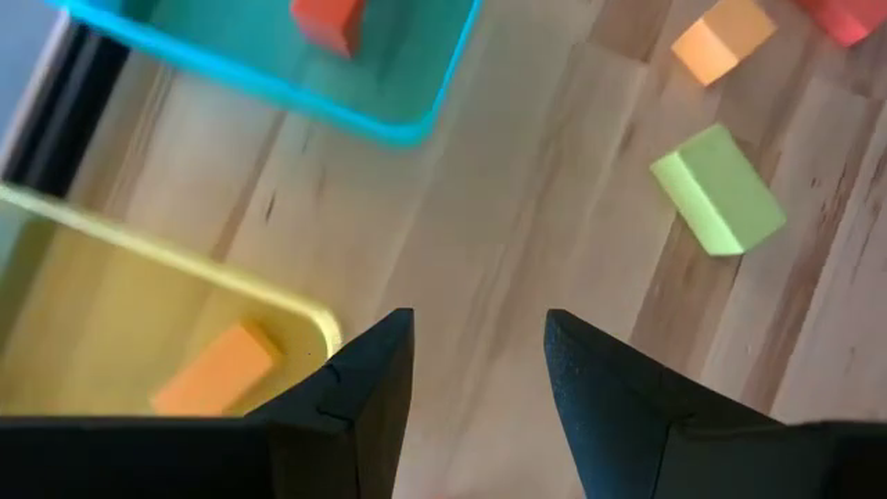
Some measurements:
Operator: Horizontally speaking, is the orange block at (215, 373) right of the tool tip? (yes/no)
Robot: no
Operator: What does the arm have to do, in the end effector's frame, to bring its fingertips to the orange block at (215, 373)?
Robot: 127 mm to the left, 79 mm down, 94 mm forward
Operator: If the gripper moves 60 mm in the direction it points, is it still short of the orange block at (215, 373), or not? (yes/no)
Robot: yes
